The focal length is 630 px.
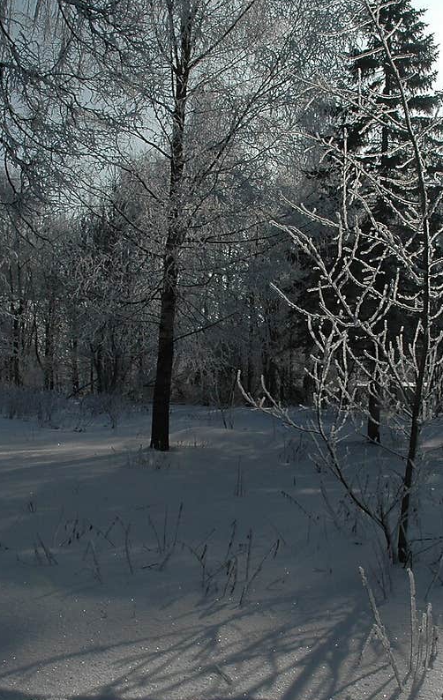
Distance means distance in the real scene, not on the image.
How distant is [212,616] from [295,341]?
18.2 m

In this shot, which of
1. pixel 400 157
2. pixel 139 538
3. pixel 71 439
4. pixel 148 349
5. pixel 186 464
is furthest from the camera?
pixel 148 349

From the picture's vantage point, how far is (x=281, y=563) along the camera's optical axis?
3.58m

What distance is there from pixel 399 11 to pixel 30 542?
13787 millimetres

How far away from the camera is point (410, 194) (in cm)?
1268

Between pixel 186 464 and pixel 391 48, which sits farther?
pixel 186 464

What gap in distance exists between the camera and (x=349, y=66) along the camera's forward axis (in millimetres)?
7061

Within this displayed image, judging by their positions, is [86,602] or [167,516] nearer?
[86,602]

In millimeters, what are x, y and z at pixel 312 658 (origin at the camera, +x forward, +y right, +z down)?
(2421, 366, 1238)

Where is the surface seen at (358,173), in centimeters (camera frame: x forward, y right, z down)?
(321, 69, -87)

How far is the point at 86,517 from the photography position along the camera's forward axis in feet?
14.5

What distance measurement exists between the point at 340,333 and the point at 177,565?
5.17 ft

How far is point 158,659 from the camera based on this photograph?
2.39 metres

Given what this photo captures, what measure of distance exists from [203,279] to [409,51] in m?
9.32

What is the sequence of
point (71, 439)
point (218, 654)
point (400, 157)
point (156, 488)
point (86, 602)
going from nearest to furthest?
point (218, 654) → point (86, 602) → point (156, 488) → point (71, 439) → point (400, 157)

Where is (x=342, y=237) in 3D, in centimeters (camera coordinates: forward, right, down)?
(326, 62, -57)

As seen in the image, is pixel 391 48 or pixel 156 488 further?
pixel 156 488

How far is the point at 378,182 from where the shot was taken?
3267mm

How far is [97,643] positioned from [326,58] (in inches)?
256

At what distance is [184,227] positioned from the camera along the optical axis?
703 centimetres

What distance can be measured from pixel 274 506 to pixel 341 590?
1.68m

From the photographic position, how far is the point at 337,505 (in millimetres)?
4941

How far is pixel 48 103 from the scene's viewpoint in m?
4.71
